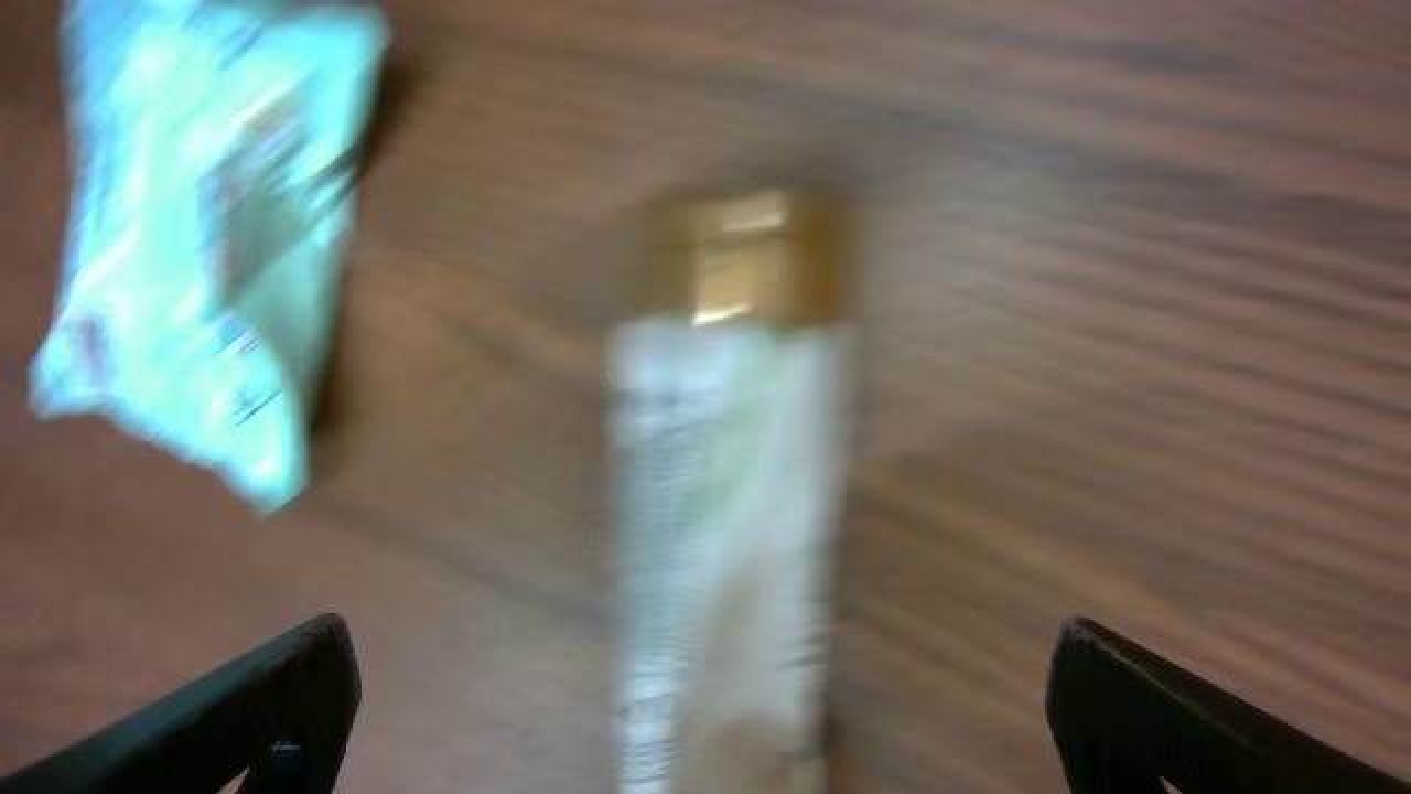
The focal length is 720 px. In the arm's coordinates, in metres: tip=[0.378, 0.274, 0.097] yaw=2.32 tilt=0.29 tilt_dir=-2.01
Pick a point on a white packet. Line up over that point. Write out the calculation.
White packet: pixel (217, 87)
Where the gripper would land: (742, 463)
Offset right in the image ≈ -0.130 m
Offset up in the image ≈ 0.096 m
Image right, in the arm's axes = (cos(yaw), sin(yaw)) = (cos(2.32), sin(2.32)) = (-0.681, 0.732)
Image up, in the arm's axes = (-sin(yaw), cos(yaw)) = (-0.732, -0.681)
Move = offset right · image right + offset up · image up = -0.130 · (-0.681, 0.732) + 0.096 · (-0.732, -0.681) = (0.018, -0.161) m
Target = tip + move = (0.378, 0.274) + (0.018, -0.161) = (0.396, 0.113) m
Distance to move = √(0.018² + (-0.161)²) = 0.162 m
Lined up to begin with (within 0.02 m)? 0.162 ≥ 0.02, so no
